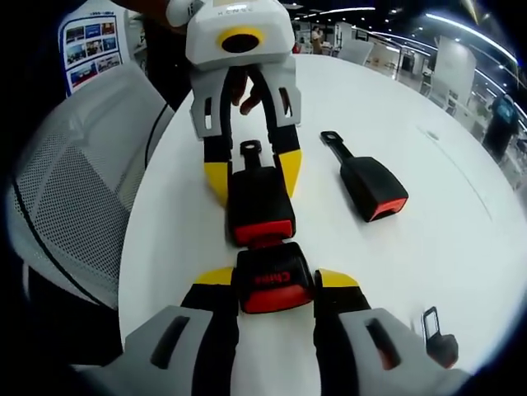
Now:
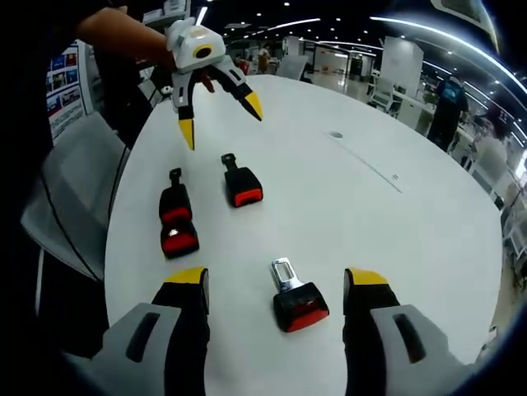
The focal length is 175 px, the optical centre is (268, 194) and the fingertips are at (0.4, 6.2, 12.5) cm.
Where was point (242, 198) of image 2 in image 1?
[384, 209]
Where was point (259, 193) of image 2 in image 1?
[401, 205]
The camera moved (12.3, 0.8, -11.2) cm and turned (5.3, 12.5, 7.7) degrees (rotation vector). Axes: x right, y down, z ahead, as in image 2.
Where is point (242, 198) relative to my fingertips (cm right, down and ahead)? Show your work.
In image 1: (384, 209)
Lens distortion: too large to triangulate
Estimated depth ≈ 27.5 cm
Right of the camera = (x − centre x) × depth ÷ focal length = (242 − 268) × 27.5 ÷ 175 = -4.1 cm
Down from the camera = (y − centre y) × depth ÷ focal length = (198 − 194) × 27.5 ÷ 175 = 0.6 cm
From the fingertips = (right, down, depth) − fingertips = (-4.1, 0.6, 27.5) − (0.4, 6.2, 12.5) = (-4.5, -5.6, 15.0) cm
If I closed now, would that point be between the fingertips? no
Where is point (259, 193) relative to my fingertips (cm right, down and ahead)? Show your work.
In image 1: (401, 205)
Lens distortion: too large to triangulate
Estimated depth ≈ 28.2 cm
Right of the camera = (x − centre x) × depth ÷ focal length = (259 − 268) × 28.2 ÷ 175 = -1.5 cm
Down from the camera = (y − centre y) × depth ÷ focal length = (193 − 194) × 28.2 ÷ 175 = -0.2 cm
From the fingertips = (right, down, depth) − fingertips = (-1.5, -0.2, 28.2) − (0.4, 6.2, 12.5) = (-1.9, -6.4, 15.7) cm
If I closed now, would that point be between the fingertips? no
